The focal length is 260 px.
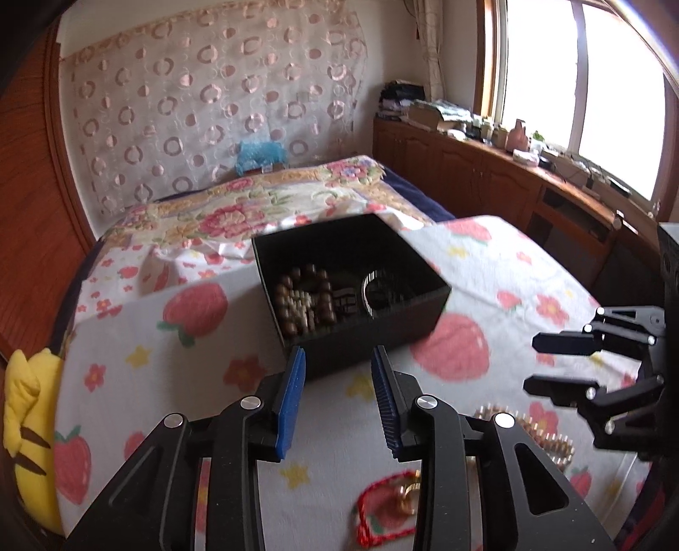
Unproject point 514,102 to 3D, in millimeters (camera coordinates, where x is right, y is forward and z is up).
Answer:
(1277, 1203, 1353)

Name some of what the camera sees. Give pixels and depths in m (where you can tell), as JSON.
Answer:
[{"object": "gold charm", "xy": [406, 501], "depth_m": 0.120}, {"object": "floral bed", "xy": [255, 208], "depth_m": 1.012}, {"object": "black open box", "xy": [374, 335], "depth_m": 0.177}, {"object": "yellow plush toy", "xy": [26, 407]}, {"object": "dark bangle", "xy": [382, 288]}, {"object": "wooden cabinet", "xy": [488, 170], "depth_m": 1.160}]

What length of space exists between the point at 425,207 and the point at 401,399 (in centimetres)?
107.5

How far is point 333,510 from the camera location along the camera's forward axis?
118 mm

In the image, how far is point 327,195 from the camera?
1.088 metres

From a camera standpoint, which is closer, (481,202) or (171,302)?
(171,302)

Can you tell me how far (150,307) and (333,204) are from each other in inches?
34.80

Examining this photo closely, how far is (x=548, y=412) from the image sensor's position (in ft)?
0.500

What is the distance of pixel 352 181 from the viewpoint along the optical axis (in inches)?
47.46

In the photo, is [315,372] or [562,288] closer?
[315,372]

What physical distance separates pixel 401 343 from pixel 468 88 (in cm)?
210.8

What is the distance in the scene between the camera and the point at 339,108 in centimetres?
170.0

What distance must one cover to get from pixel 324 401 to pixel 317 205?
36.90 inches

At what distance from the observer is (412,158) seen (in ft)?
5.565

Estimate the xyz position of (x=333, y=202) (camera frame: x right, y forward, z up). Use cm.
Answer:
(-2.2, 102.9, 35.0)

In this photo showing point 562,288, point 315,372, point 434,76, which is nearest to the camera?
point 315,372

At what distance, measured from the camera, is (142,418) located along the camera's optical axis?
0.490ft

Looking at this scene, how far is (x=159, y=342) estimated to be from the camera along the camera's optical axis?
0.206 m
